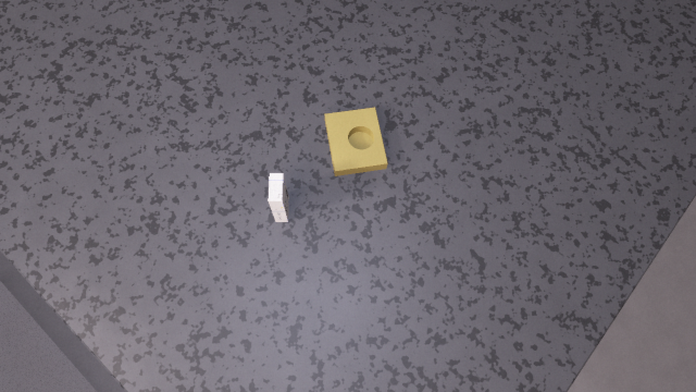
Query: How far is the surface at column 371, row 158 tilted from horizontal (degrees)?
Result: 0
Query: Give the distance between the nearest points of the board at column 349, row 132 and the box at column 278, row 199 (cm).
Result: 4.9
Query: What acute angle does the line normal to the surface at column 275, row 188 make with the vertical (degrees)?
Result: 0
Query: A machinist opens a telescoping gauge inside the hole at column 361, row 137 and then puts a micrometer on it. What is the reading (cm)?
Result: 2.6
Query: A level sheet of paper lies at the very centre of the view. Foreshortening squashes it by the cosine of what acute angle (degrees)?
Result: 21
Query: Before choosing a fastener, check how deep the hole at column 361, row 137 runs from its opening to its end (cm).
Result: 1.2
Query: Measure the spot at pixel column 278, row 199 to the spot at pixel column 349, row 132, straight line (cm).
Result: 11.8
